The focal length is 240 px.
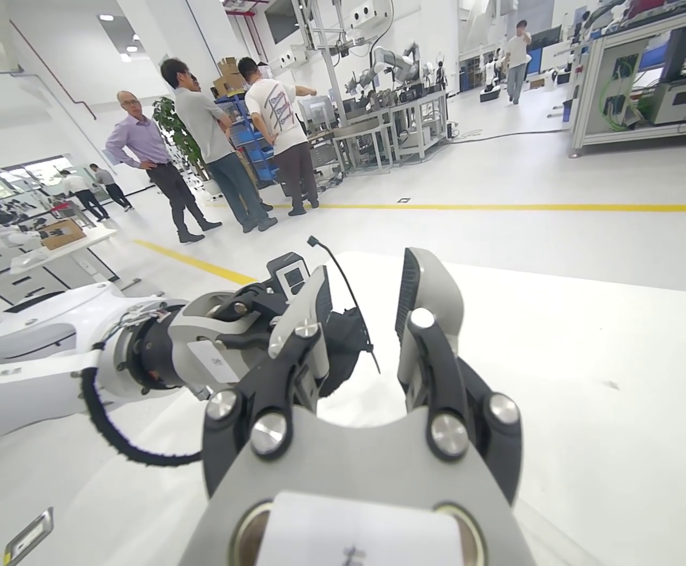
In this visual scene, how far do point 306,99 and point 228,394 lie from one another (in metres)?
4.843

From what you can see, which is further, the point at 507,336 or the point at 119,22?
the point at 119,22

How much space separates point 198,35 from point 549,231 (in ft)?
19.755

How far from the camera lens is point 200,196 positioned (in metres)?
5.378

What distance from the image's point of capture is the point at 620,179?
74.38 inches

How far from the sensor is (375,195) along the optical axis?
308.6cm

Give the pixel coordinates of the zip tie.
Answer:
[359, 321]

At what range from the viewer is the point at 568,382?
0.274 m

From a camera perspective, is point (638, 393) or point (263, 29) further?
point (263, 29)

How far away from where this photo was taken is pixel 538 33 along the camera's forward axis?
4706 millimetres

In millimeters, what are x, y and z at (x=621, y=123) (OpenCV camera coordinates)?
(2368, -1298, 2182)

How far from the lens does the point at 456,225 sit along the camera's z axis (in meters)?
2.000

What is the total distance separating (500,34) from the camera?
16.217 ft

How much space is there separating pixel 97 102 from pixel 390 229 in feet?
21.486

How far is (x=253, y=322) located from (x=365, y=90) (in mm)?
4246

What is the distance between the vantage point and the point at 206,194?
5376 millimetres

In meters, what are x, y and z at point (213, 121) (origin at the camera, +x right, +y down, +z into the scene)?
(-1.617, -1.538, 2.569)

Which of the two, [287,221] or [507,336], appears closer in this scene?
[507,336]
